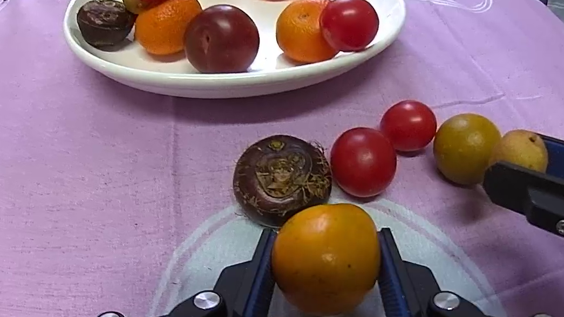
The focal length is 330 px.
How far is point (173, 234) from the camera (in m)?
0.13
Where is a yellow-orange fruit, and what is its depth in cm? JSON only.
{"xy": [466, 149], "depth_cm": 15.1}
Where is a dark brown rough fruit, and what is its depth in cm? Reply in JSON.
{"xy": [283, 180], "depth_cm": 13.0}
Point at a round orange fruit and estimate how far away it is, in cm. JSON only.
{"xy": [325, 261], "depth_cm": 9.3}
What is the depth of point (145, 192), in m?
0.14
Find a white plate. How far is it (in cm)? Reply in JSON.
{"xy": [233, 83], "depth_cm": 14.0}
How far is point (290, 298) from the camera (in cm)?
10.2
